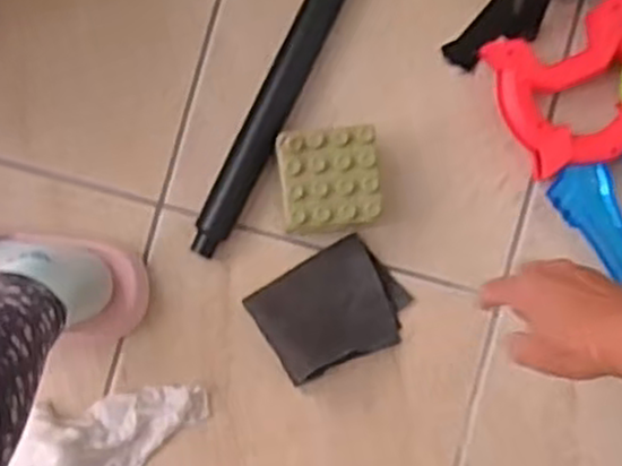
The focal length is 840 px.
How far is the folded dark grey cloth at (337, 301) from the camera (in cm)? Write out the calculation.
Opposite edges: (274, 352), (393, 278)
Actual size: about 11.8 cm
Apparent size = sqrt((393 - 274)^2 + (352 - 278)^2) = 140 px
Depth = focal length * actual size / apparent size = 840 * 11.8 / 140 = 70.8 cm
